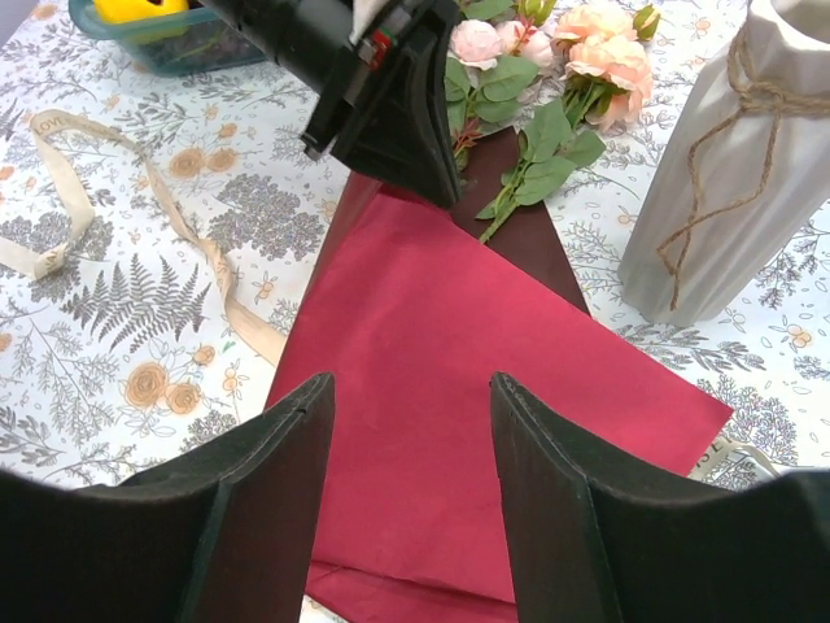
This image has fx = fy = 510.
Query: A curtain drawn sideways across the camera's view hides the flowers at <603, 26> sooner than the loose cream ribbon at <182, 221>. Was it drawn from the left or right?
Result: right
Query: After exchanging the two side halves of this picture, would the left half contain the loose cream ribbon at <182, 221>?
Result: no
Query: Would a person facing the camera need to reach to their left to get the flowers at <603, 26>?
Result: yes
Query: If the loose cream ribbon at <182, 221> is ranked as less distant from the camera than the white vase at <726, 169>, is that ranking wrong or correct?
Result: wrong
